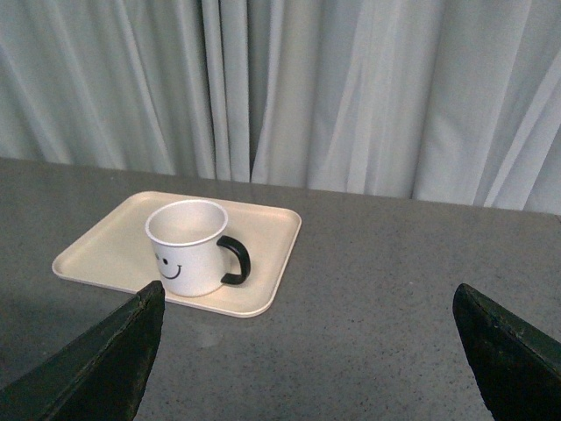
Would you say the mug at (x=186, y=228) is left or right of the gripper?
left
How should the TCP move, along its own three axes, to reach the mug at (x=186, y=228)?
136 mm left, 180 mm down, 319 mm forward
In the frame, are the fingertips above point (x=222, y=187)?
no
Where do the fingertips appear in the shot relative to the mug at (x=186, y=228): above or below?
below
